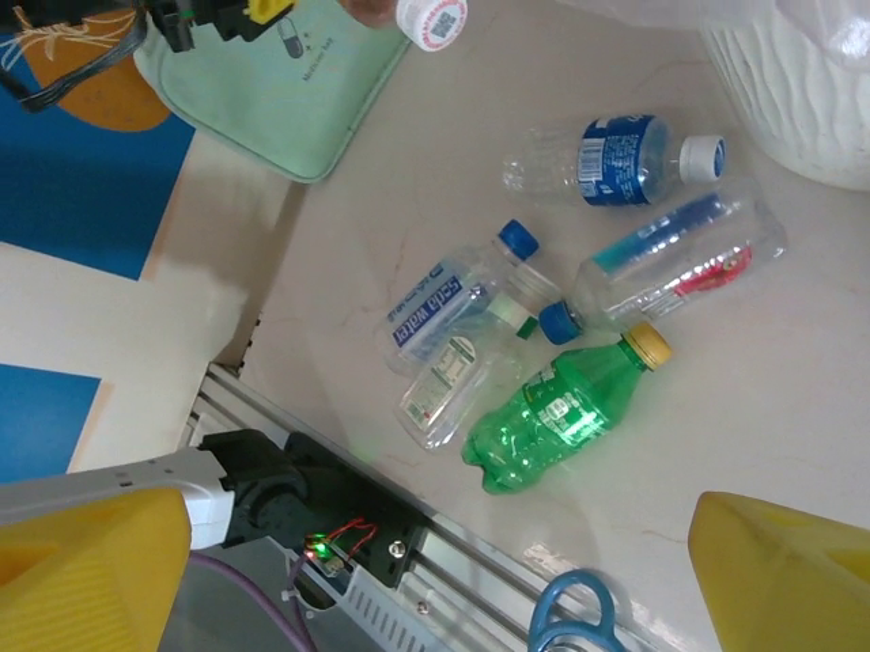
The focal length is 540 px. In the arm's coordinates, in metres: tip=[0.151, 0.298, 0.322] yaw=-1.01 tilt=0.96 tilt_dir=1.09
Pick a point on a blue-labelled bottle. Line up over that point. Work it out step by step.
Blue-labelled bottle: pixel (623, 159)
Going straight down, the gripper lands at: (728, 506)
Error right in the image ≈ -0.022 m
Error up in the image ≈ 0.225 m
Image right, in the arm's axes = (cos(yaw), sin(yaw)) = (cos(-1.01), sin(-1.01)) = (0.532, -0.847)
Image up, in the arm's axes = (-sin(yaw), cos(yaw)) = (0.847, 0.532)
Move = error right * image right + error up * image up = -0.022 * (0.532, -0.847) + 0.225 * (0.847, 0.532) = (0.179, 0.138) m
Goal = tip + move = (0.151, 0.298) + (0.179, 0.138) = (0.330, 0.436) m
Length of the move = sqrt(0.179^2 + 0.138^2) = 0.226 m
Lined up already (within 0.02 m)? 0.226 >= 0.02, so no
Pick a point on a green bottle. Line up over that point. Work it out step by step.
Green bottle: pixel (572, 401)
Going straight down, the gripper lands at: (728, 506)
Error right in the image ≈ -0.072 m
Error up in the image ≈ 0.064 m
Image right, in the arm's axes = (cos(yaw), sin(yaw)) = (cos(-1.01), sin(-1.01)) = (0.532, -0.847)
Image up, in the arm's axes = (-sin(yaw), cos(yaw)) = (0.847, 0.532)
Move = error right * image right + error up * image up = -0.072 * (0.532, -0.847) + 0.064 * (0.847, 0.532) = (0.016, 0.095) m
Goal = tip + move = (0.151, 0.298) + (0.016, 0.095) = (0.167, 0.393) m
Length of the move = sqrt(0.016^2 + 0.095^2) = 0.096 m
Lined up already (within 0.02 m)? 0.096 >= 0.02, so no
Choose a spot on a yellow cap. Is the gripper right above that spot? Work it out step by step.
Yellow cap: pixel (642, 338)
Going straight down, the gripper lands at: (728, 506)
Error right in the image ≈ -0.029 m
Error up in the image ≈ 0.103 m
Image right, in the arm's axes = (cos(yaw), sin(yaw)) = (cos(-1.01), sin(-1.01)) = (0.532, -0.847)
Image up, in the arm's axes = (-sin(yaw), cos(yaw)) = (0.847, 0.532)
Move = error right * image right + error up * image up = -0.029 * (0.532, -0.847) + 0.103 * (0.847, 0.532) = (0.072, 0.079) m
Goal = tip + move = (0.151, 0.298) + (0.072, 0.079) = (0.223, 0.377) m
Length of the move = sqrt(0.072^2 + 0.079^2) = 0.107 m
Lined up (within 0.02 m)? 0.107 >= 0.02, so no
